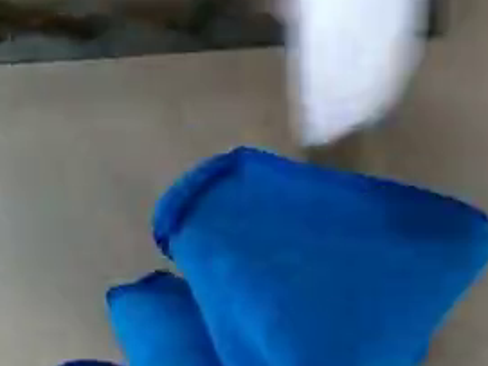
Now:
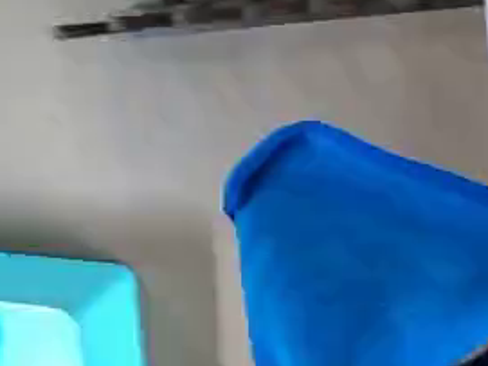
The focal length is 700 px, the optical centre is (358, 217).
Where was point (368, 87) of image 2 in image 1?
[116, 167]
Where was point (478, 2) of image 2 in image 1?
[279, 41]
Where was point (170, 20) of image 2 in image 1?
out of view
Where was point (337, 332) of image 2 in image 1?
moved
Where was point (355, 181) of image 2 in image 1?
moved
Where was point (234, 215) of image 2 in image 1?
moved
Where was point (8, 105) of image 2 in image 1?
out of view
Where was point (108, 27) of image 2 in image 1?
out of view
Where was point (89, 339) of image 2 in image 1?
out of view
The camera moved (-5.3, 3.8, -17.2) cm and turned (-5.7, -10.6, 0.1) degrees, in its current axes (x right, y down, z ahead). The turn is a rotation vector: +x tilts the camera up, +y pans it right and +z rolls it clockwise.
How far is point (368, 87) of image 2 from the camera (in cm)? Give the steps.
Same point in image 1: (116, 167)
Lens distortion: small
Corrected for the turn = (116, 167) rotated by (5.7, 10.6, -0.1) degrees = (252, 100)
Shift in x = 252 - 368 = -116 px
Pixels from centre = 252 - 358 = -106 px
Depth = (focal length * move right - pixels from centre * move ahead) / shift = (700 * (-5.3) - (-106) * (-17.2)) / (-116) = (-3710 - 1823.2) / (-116) = -5533.2 / (-116) = 47.7 cm
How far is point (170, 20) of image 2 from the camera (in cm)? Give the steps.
Same point in image 1: out of view, so can't triangulate
Estimated depth ~ 47.6 cm
